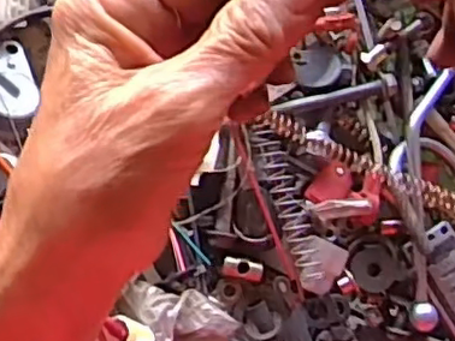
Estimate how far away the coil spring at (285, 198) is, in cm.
38.6
